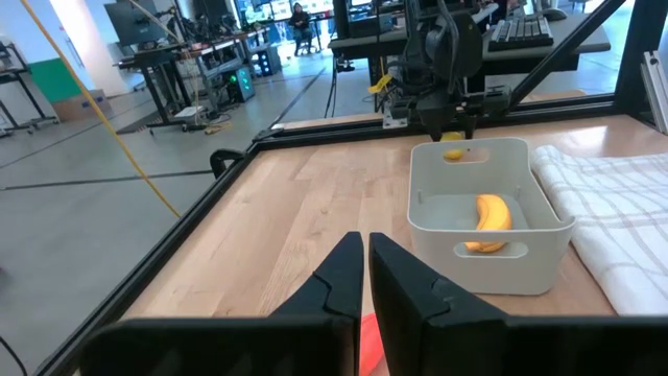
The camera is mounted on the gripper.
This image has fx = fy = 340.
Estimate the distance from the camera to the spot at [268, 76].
5.48 m

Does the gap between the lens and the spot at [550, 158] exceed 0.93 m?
No

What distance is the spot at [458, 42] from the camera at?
0.40 m

